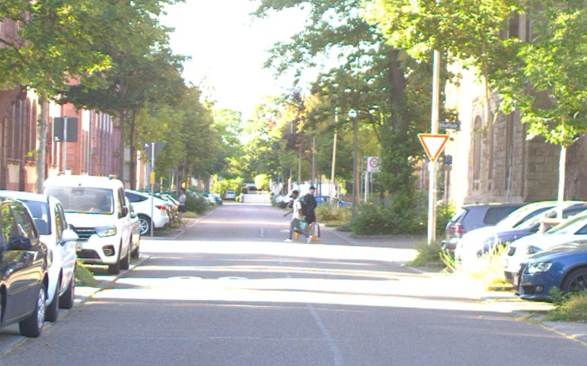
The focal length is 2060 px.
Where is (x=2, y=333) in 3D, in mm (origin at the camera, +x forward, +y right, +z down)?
(18372, -2615, 1351)

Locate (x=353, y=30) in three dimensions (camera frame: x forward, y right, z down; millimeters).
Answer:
(76372, 2221, -5599)

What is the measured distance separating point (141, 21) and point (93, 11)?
50.7 inches

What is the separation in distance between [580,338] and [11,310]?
7824 mm

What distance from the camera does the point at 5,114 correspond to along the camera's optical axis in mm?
76129

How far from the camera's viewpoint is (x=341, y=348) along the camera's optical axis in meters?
20.4

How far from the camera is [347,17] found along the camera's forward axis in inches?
3146

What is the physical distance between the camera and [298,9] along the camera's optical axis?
79.8m

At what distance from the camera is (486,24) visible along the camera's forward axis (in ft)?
158

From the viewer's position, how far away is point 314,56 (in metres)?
78.8

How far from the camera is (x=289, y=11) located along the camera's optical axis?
78.4 meters

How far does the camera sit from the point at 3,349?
60.9ft

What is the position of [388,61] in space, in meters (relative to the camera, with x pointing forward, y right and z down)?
(75.23, 3.43, -4.38)

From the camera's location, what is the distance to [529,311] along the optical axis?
29051 mm
